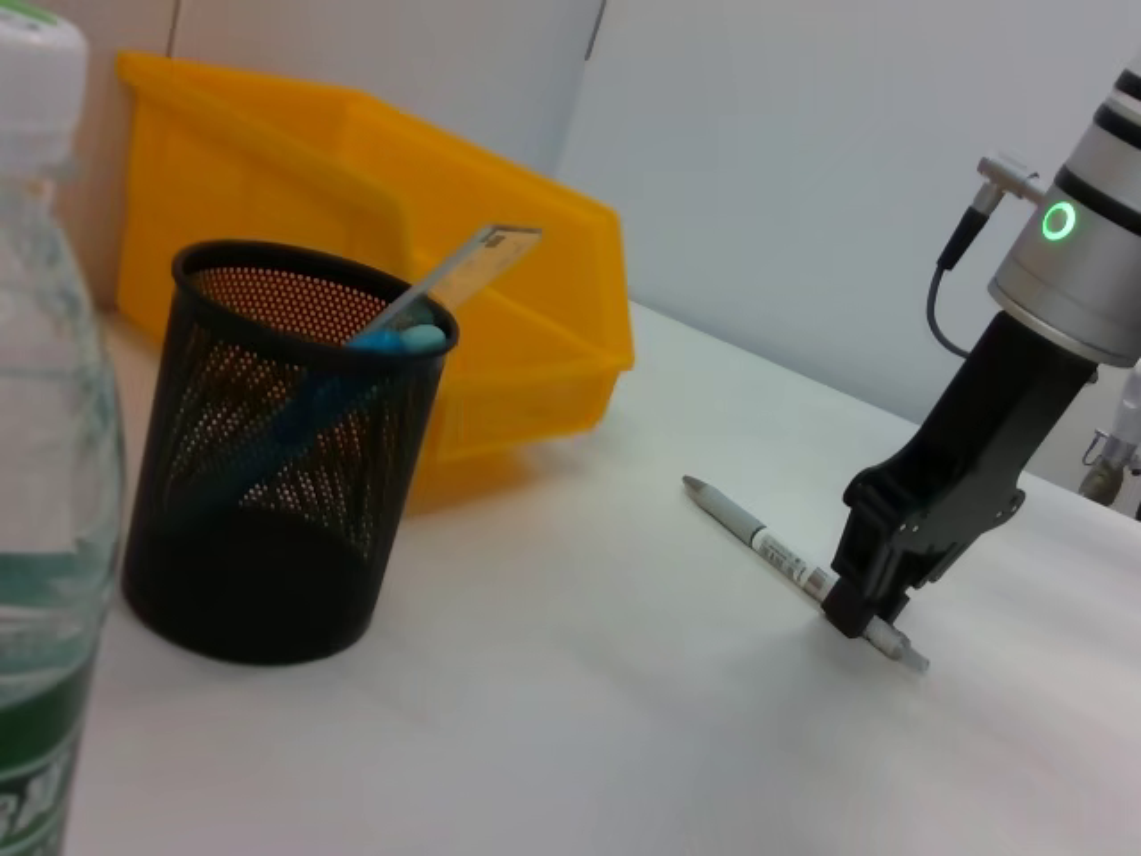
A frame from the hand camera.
physical length of the pen holder:
130 mm
the pen holder real width:
75 mm
farther from lens, the white pen or the pen holder:
the white pen
viewer distance to the bottle @ (61, 428):
160 mm
